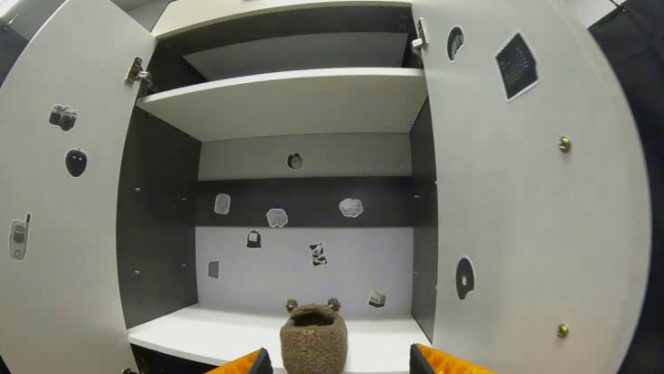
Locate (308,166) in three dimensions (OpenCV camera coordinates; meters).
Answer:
(-0.054, -0.053, 0.657)

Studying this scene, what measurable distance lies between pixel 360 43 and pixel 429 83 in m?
0.239

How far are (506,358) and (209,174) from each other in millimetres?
692

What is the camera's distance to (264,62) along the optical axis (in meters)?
0.565

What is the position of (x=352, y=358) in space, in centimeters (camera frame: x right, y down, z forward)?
(3.0, 27.3, 34.5)

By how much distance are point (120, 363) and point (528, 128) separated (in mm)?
590

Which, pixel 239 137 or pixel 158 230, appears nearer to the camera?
pixel 158 230

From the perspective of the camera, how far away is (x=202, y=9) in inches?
15.79

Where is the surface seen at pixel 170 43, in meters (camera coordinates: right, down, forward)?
(-0.304, -0.319, 0.428)

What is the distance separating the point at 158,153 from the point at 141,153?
1.99 inches

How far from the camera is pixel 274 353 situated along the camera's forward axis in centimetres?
34.9

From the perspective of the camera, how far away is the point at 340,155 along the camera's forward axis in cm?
65.6

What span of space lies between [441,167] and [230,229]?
0.505 m

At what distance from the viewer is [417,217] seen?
0.557 meters

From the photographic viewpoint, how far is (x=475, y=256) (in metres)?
0.209

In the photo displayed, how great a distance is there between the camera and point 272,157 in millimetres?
664

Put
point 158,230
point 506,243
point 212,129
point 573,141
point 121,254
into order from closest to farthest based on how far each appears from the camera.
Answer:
point 573,141
point 506,243
point 121,254
point 158,230
point 212,129

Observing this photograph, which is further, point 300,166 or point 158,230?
point 300,166

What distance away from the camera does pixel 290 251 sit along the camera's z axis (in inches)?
24.61

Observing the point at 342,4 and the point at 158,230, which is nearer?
the point at 342,4

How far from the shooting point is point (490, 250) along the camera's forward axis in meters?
0.182

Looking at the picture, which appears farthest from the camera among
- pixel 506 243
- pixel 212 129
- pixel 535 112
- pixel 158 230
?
pixel 212 129

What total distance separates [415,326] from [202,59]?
0.752 meters
